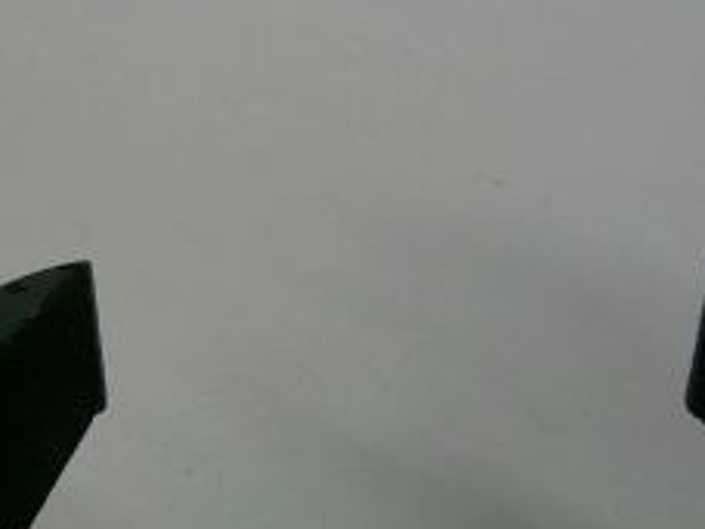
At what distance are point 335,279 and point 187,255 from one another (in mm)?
41

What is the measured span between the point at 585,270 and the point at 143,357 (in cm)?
11.1

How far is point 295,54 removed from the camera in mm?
241

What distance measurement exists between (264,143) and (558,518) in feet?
0.438

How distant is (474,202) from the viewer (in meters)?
0.188

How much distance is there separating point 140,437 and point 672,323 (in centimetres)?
12.5

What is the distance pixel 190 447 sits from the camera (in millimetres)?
144

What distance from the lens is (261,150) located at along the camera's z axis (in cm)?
20.6

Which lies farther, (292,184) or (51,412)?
(292,184)

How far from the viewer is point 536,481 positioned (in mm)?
137

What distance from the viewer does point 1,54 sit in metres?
0.248

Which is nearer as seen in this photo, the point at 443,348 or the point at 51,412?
the point at 51,412

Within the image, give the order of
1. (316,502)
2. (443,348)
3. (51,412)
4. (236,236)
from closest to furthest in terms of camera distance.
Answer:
(51,412), (316,502), (443,348), (236,236)

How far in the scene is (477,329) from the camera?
0.529 ft

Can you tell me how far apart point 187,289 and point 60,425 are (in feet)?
0.293

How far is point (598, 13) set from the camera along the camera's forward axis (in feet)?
0.830

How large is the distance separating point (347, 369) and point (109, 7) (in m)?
0.199

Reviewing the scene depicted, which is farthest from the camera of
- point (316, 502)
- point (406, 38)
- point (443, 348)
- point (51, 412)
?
point (406, 38)

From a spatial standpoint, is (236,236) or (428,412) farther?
(236,236)

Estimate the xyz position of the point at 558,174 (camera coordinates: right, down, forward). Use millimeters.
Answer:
(59, -26, 195)

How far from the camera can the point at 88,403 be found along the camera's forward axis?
91 millimetres

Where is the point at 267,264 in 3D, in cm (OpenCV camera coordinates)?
(-2.2, 0.0, 17.6)

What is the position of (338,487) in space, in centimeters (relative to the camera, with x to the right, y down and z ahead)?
(-0.3, 4.5, 13.7)
